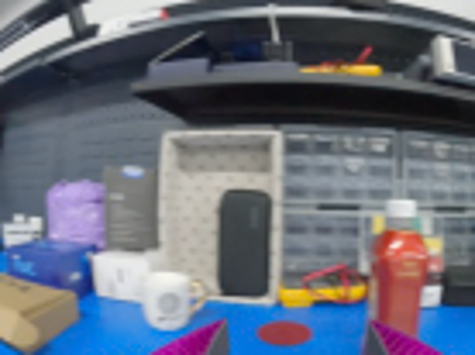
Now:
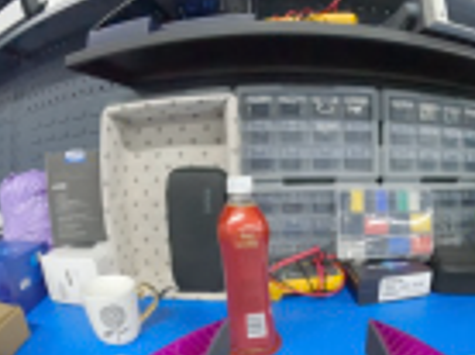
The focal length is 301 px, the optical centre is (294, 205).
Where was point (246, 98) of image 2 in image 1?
[287, 135]
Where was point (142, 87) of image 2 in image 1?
[194, 118]
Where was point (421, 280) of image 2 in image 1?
[432, 292]
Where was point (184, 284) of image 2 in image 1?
[227, 289]
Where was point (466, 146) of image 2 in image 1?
[474, 179]
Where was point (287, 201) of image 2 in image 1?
[319, 224]
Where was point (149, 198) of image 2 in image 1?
[199, 214]
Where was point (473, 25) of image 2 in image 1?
out of view
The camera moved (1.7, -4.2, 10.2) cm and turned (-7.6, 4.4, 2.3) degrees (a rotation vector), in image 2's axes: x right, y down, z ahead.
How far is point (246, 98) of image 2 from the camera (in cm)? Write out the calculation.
Same point in image 1: (287, 135)
Lens distortion: too large to triangulate
Depth by eye ≈ 55.9 cm
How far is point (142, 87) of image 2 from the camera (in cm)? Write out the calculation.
Same point in image 1: (194, 118)
Lens distortion: too large to triangulate
Depth by eye ≈ 67.4 cm
